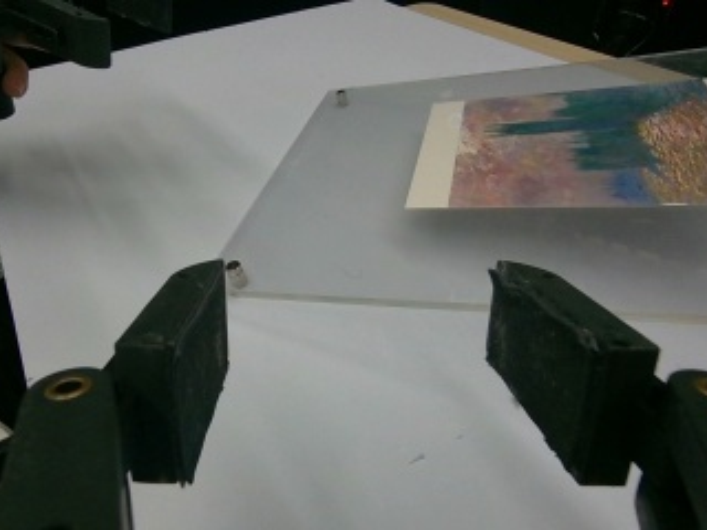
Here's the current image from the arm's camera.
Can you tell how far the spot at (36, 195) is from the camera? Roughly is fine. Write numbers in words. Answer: twelve inches
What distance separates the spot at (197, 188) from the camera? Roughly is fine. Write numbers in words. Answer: twelve inches
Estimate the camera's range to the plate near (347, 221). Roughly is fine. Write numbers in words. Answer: eleven inches
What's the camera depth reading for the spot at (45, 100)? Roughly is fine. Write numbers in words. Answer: seventeen inches
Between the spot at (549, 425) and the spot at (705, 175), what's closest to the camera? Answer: the spot at (549, 425)
